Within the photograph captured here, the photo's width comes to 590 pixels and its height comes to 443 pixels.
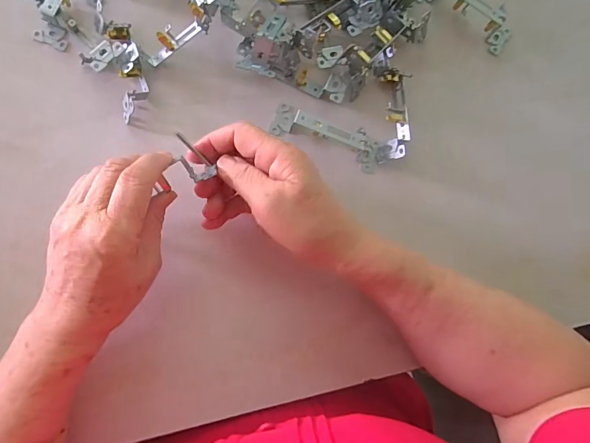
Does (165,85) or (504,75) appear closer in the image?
(165,85)

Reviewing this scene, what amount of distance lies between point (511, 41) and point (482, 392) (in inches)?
13.29

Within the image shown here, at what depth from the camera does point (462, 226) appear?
384 mm

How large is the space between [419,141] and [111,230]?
0.29m

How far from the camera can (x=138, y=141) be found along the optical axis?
342mm

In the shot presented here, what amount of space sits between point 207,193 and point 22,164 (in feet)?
0.56

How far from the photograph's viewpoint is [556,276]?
1.416ft

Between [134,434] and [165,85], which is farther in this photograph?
[165,85]

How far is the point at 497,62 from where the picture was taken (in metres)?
0.42

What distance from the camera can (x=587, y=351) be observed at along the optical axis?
0.33 m

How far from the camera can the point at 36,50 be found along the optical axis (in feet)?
1.09

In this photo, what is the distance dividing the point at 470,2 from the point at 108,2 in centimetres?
35.3

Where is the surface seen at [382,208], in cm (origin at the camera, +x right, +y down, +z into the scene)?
(7.9, -1.3, 37.4)

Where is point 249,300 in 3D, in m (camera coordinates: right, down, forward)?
(-0.042, 0.069, 0.342)

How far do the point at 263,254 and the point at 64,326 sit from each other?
0.537 ft

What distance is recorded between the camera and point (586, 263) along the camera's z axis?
0.43m

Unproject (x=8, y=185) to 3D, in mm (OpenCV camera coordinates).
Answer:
(-252, -32, 316)

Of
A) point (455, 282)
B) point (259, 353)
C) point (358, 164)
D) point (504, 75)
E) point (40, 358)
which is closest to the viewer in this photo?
point (40, 358)

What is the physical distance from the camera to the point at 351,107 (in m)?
0.38

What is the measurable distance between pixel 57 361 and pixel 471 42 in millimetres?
465

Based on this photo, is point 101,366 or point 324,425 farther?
point 101,366

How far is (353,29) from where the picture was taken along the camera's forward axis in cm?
36.5

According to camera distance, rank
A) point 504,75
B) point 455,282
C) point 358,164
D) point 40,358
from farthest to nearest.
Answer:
1. point 504,75
2. point 358,164
3. point 455,282
4. point 40,358
